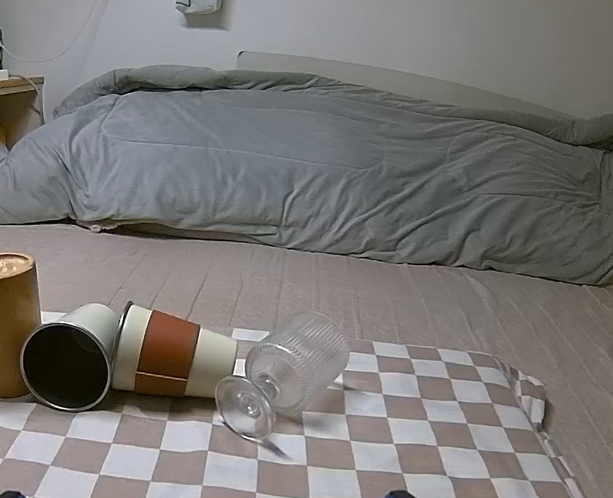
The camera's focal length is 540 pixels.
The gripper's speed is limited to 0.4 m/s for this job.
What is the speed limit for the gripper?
0.4 m/s
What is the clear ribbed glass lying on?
A checkered cloth
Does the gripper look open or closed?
It looks open, as the two dark tips at the bottom edge are far apart.
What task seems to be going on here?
Probably picking up or tidying cups
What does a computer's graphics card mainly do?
It produces the images that are shown on the screen.
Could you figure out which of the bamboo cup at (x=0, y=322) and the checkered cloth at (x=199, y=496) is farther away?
That would be the bamboo cup.
